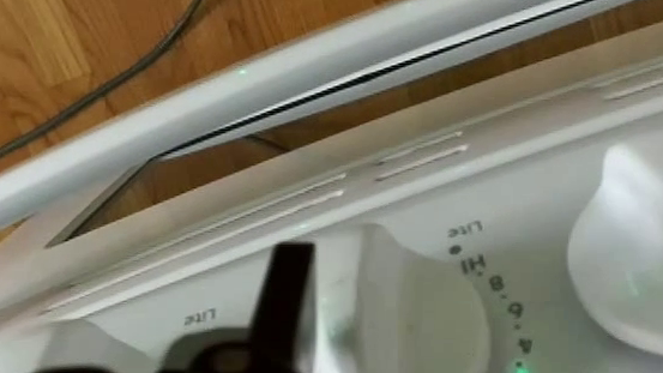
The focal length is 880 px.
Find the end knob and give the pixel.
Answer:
(59, 349)

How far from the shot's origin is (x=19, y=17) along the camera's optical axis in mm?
1077

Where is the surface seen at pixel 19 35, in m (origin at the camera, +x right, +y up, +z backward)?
(-0.373, 0.182, -1.082)

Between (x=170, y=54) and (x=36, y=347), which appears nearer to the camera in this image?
(x=36, y=347)

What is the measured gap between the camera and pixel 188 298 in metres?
0.235

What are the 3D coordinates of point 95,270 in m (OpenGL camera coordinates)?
(-0.086, -0.031, -0.328)

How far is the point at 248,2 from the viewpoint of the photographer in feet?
3.435

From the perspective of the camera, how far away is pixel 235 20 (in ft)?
3.459

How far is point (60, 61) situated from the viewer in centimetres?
108.6

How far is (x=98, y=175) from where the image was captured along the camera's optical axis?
0.282 metres

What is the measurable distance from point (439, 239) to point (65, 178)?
0.416ft

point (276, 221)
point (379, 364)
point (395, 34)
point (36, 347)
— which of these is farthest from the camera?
point (276, 221)

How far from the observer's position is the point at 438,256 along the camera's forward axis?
0.700 feet

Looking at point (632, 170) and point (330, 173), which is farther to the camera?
point (330, 173)

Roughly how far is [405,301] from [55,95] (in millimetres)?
989

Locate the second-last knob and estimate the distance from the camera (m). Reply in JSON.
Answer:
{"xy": [423, 322], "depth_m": 0.180}

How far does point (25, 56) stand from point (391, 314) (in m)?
1.005

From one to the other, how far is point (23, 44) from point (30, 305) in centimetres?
83.4

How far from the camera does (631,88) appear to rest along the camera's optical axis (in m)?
0.282
